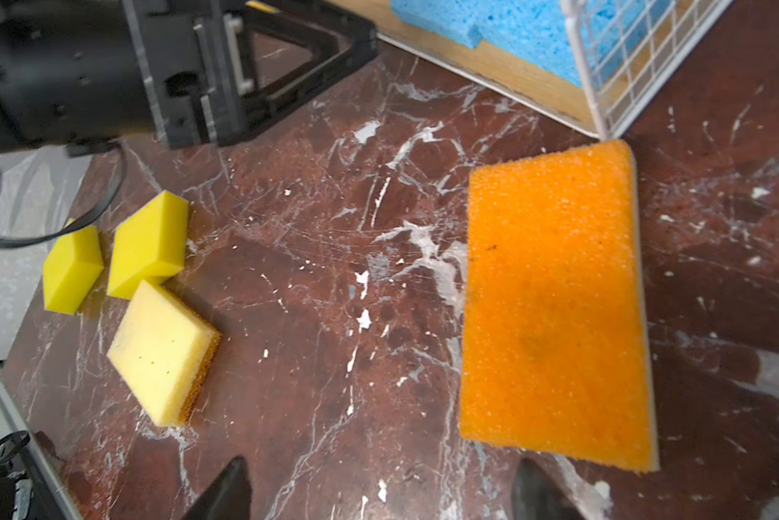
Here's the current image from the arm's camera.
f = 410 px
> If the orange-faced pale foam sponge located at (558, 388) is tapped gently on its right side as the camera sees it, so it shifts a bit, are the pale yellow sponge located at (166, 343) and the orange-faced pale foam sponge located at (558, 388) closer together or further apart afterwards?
closer together
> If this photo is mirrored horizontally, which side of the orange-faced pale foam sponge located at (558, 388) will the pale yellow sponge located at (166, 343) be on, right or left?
right
